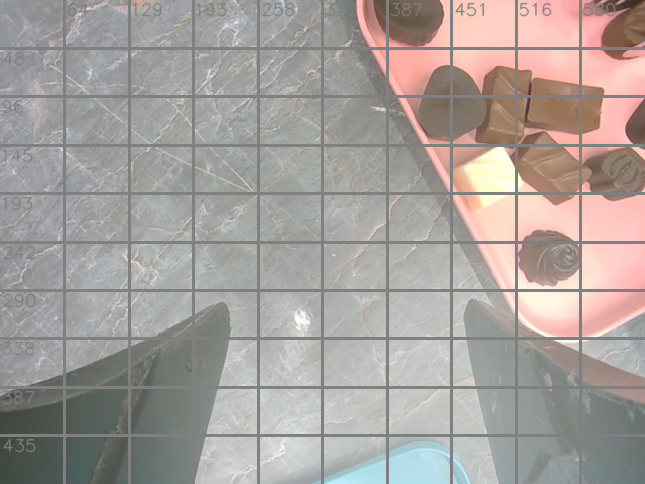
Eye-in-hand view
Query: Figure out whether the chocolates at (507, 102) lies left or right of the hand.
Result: right
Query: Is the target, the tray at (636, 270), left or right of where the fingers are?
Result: right
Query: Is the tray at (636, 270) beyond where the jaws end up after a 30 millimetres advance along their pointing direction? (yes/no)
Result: Yes.
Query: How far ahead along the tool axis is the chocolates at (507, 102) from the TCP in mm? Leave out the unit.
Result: 107
